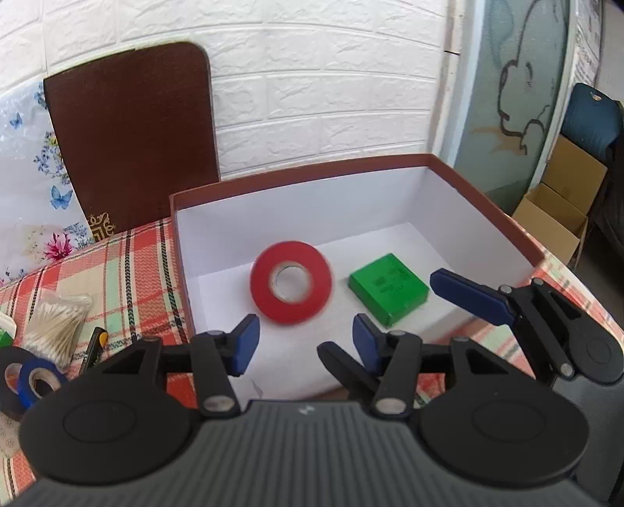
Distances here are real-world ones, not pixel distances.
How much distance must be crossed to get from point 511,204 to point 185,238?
138.2 cm

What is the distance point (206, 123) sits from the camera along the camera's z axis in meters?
0.337

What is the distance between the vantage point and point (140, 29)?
9.03 inches

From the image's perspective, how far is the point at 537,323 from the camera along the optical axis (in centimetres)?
10.7

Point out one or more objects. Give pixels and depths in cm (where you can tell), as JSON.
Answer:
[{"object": "box", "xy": [483, 194]}, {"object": "red tape", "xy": [290, 283]}, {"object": "green block", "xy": [387, 289], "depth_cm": 27.4}, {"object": "blue tape roll", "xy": [39, 380]}, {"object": "black tape roll", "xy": [8, 374]}]

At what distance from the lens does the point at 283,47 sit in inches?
13.27

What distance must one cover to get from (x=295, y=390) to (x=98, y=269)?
0.275m

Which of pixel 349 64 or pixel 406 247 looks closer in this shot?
pixel 406 247

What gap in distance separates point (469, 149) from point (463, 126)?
0.091 m

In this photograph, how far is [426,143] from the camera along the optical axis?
0.604 m

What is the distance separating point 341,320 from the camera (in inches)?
10.60

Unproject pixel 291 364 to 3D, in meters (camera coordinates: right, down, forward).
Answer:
(-0.011, 0.095, 0.235)

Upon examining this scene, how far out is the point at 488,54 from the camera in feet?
1.570

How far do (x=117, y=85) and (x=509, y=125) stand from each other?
1015 millimetres

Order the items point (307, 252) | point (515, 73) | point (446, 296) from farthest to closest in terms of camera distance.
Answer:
point (515, 73) > point (307, 252) > point (446, 296)

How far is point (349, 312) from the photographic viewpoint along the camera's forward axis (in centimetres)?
27.5

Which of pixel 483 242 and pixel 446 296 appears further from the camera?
pixel 483 242

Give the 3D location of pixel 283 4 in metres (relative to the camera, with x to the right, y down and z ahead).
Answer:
(-0.029, -0.341, 0.291)
